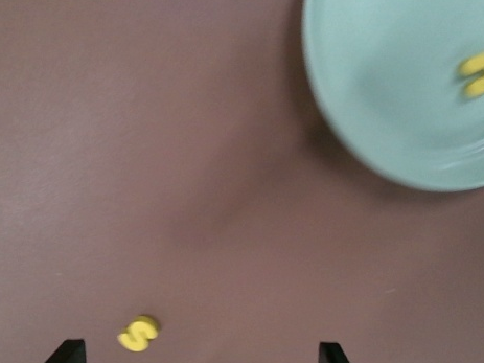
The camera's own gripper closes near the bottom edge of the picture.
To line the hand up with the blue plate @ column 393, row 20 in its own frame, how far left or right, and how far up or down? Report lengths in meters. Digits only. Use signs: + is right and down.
0.111, -0.162
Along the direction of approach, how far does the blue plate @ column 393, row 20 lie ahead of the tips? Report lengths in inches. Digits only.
4.0
